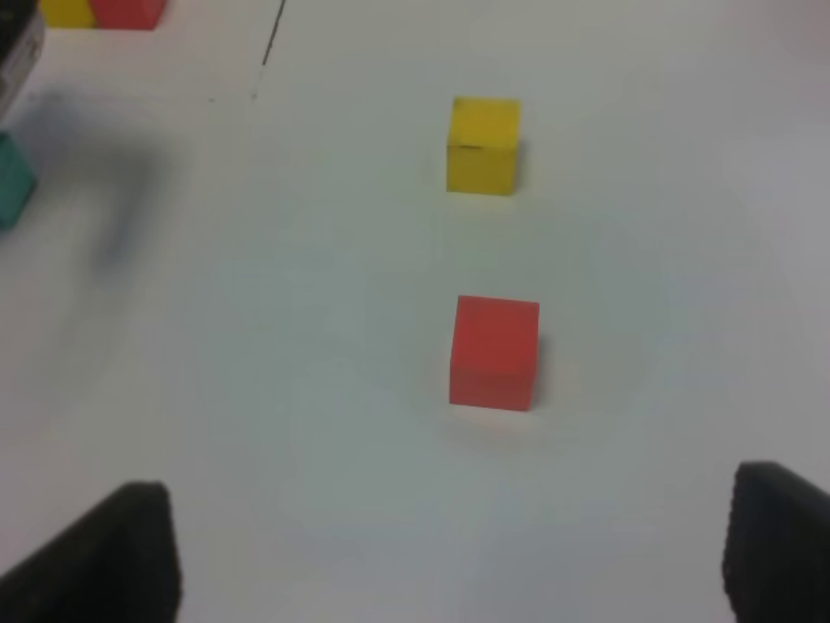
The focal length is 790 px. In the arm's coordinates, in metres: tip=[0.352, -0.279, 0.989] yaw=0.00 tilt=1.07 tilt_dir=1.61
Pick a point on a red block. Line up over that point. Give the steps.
Red block: pixel (493, 352)
Going straight down, the gripper lands: below the image
Error right in the image ≈ 0.028 m
Error up in the image ≈ 0.165 m
Image right, in the arm's axes = (cos(yaw), sin(yaw)) = (cos(0.00), sin(0.00)) = (1.000, 0.000)
Image up, in the arm's axes = (-sin(yaw), cos(yaw)) = (0.000, 1.000)
Move = error right · image right + error up · image up = 0.028 · (1.000, 0.000) + 0.165 · (0.000, 1.000) = (0.028, 0.165) m
Goal = tip + move = (0.352, -0.279) + (0.028, 0.165) = (0.380, -0.114) m
Distance to move = √(0.028² + 0.165²) = 0.167 m
Already lined up (within 0.02 m)? 0.167 ≥ 0.02, so no
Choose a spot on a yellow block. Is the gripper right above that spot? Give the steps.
Yellow block: pixel (483, 146)
Going straight down, the gripper lands: below the image
Error right in the image ≈ 0.032 m
Error up in the image ≈ 0.303 m
Image right, in the arm's axes = (cos(yaw), sin(yaw)) = (cos(0.00), sin(0.00)) = (1.000, 0.000)
Image up, in the arm's axes = (-sin(yaw), cos(yaw)) = (0.000, 1.000)
Move = error right · image right + error up · image up = 0.032 · (1.000, 0.000) + 0.303 · (0.000, 1.000) = (0.032, 0.303) m
Goal = tip + move = (0.352, -0.279) + (0.032, 0.303) = (0.384, 0.024) m
Distance to move = √(0.032² + 0.303²) = 0.305 m
Lined up (within 0.02 m)? 0.305 ≥ 0.02, so no
